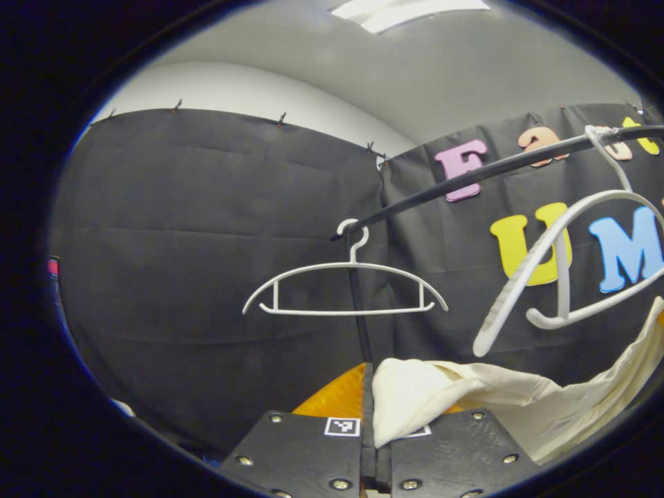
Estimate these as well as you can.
For my depth test, please say which of point column 556, row 178 and point column 508, row 129 is the farther object.
A. point column 556, row 178 B. point column 508, row 129
Answer: B. point column 508, row 129
Which is the closer of the two, point column 514, row 341 or point column 369, row 116?
A. point column 514, row 341 B. point column 369, row 116
Answer: A. point column 514, row 341
Point column 284, row 220 vs point column 436, row 140, which is nearer the lens?
A. point column 284, row 220 B. point column 436, row 140
Answer: A. point column 284, row 220
